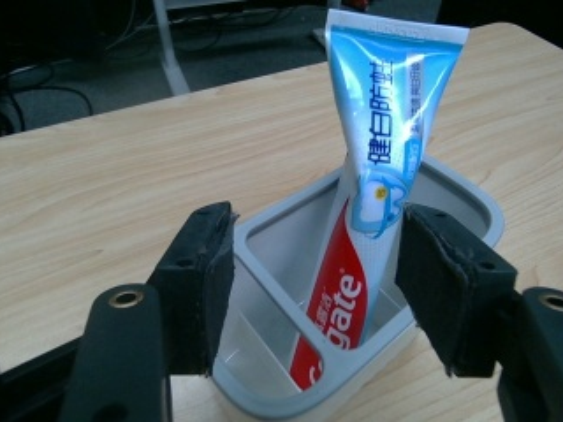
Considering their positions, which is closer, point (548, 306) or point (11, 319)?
point (548, 306)

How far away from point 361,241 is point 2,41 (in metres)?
1.952

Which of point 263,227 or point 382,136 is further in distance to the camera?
point 263,227

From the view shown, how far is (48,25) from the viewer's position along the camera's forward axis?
1.465 metres

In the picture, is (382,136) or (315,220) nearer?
(382,136)

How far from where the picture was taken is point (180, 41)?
1.776 m

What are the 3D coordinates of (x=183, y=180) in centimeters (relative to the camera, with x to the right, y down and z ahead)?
(-8.8, -2.8, 34.3)

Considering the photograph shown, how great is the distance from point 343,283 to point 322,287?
1.3cm

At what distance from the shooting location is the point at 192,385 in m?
0.234

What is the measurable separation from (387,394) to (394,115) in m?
0.174

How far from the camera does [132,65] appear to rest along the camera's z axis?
5.350 ft

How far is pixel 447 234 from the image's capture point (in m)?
0.086

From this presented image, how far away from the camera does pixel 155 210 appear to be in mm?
320

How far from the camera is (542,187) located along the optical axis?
1.152 ft

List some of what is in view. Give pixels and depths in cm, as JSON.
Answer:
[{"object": "holder", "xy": [472, 201], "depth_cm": 18.7}, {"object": "toothpaste tube", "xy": [382, 148], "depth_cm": 15.0}]

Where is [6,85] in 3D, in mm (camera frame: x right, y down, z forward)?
(-1084, -496, 1489)

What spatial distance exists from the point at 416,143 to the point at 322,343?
3.35 inches

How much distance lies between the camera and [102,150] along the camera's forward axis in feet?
1.192
